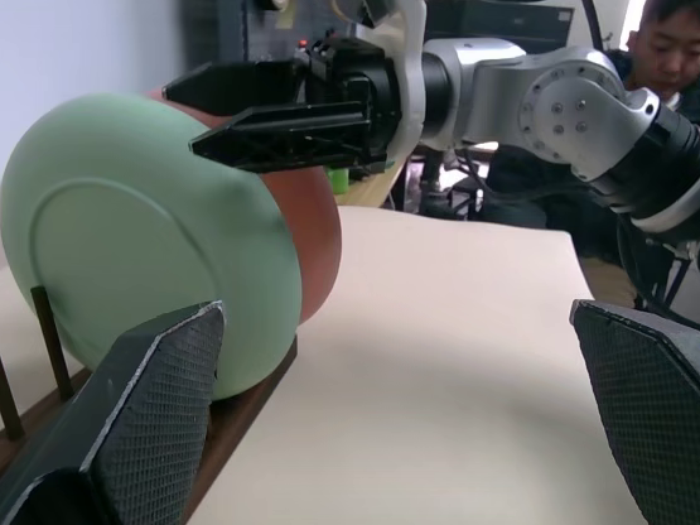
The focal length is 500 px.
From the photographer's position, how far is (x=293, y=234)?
284mm

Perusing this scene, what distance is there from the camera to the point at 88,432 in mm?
58

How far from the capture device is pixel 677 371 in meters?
0.069

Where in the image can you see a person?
(680, 33)

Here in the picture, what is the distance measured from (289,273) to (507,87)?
0.516 feet

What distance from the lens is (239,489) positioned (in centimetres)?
27.3

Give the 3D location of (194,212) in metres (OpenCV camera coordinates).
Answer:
(-0.073, -0.023, 0.236)

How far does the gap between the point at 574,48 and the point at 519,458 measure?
9.50 inches

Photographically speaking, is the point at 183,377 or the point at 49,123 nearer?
the point at 183,377

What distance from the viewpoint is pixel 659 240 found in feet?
0.963

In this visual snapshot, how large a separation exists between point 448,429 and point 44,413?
25.3 cm

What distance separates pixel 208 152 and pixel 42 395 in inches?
8.99

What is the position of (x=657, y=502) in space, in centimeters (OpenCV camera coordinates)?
(4.5, 3.5, 7.1)

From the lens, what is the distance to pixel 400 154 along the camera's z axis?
0.860 ft

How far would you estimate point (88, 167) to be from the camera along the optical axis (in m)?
0.243

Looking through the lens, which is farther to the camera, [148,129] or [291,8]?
[291,8]

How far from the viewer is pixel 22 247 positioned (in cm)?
28.0
